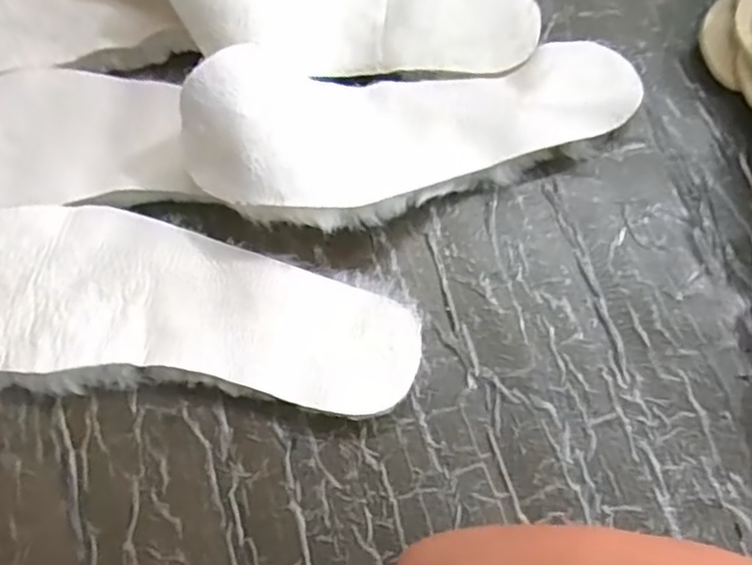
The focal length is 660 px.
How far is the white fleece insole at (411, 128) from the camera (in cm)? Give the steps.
Opposite edges: (180, 110), (639, 107)
Actual size ≈ 24.6 cm
Size in pixels = √((639 − 180)² + (110 − 107)²) = 459 px
Depth = focal length × actual size / size in pixels = 660 × 24.6 / 459 = 35.4 cm
